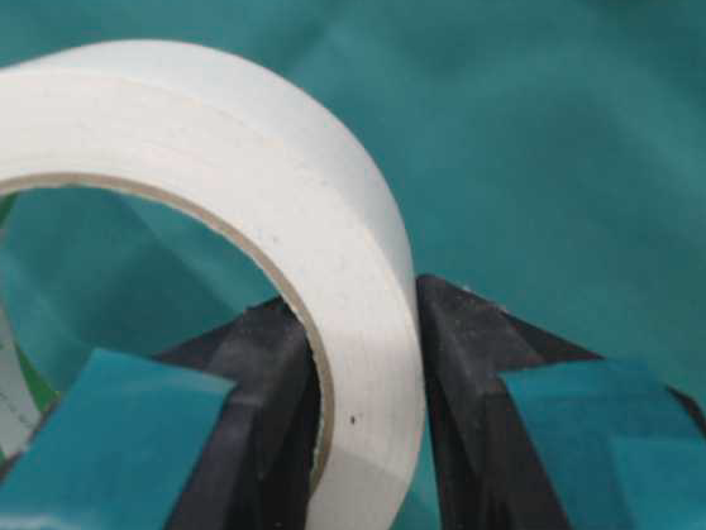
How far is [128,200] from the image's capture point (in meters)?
0.35

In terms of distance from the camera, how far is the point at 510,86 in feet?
1.01

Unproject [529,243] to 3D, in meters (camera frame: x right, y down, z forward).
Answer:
(0.069, -0.008, 0.314)

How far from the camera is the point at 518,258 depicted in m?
0.32

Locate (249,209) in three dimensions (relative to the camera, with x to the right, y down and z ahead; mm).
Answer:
(-14, -8, 113)

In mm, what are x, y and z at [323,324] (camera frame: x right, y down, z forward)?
(-4, 9, 121)

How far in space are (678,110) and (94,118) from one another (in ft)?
0.81

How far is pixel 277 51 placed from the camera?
0.33 meters

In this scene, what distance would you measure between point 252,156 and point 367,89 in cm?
21.9

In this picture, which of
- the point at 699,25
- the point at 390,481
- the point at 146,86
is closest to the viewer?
the point at 146,86

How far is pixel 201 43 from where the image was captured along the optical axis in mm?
334

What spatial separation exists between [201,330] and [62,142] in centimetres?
24.4

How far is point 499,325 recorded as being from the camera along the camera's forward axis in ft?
0.38

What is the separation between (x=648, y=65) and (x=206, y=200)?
235 mm

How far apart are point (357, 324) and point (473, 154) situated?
0.673ft

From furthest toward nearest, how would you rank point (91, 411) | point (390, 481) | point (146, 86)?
point (390, 481) > point (146, 86) > point (91, 411)

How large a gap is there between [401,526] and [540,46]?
0.657 feet

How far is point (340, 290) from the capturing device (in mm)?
118

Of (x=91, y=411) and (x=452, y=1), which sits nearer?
(x=91, y=411)

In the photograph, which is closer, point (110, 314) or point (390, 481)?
point (390, 481)

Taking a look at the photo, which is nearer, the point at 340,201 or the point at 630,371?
the point at 630,371

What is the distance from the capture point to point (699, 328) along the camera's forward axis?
0.995ft

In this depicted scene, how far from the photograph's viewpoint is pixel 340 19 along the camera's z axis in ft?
1.04
